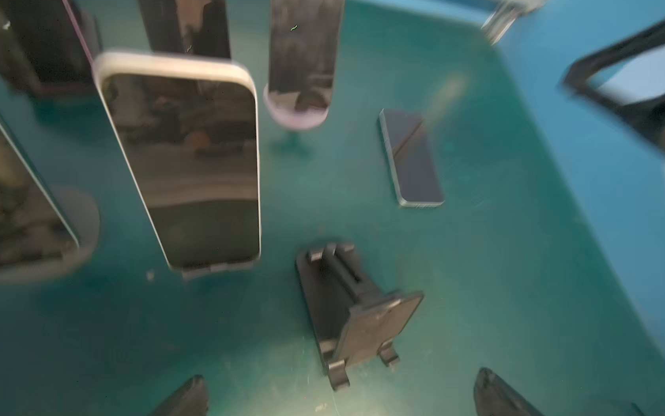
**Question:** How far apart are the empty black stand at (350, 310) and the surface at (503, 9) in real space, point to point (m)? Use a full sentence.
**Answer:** A string stretched from the empty black stand at (350, 310) to the surface at (503, 9) would measure 0.700 m.

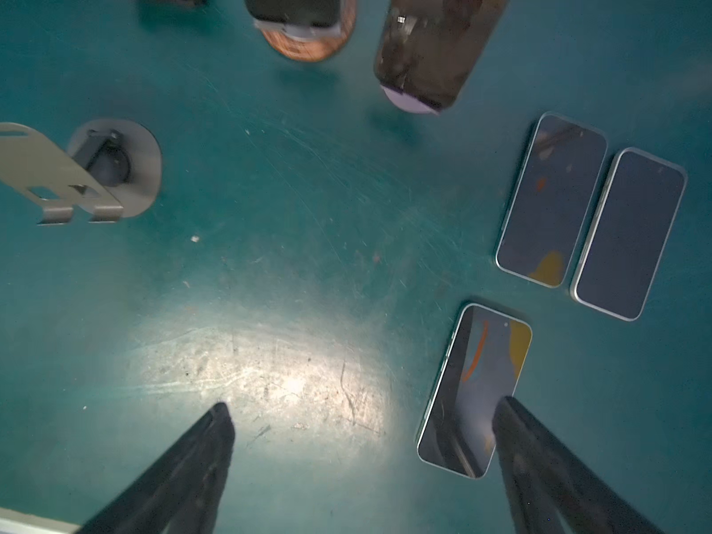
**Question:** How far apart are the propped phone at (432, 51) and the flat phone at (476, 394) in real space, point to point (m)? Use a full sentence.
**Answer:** A string stretched from the propped phone at (432, 51) to the flat phone at (476, 394) would measure 0.282 m.

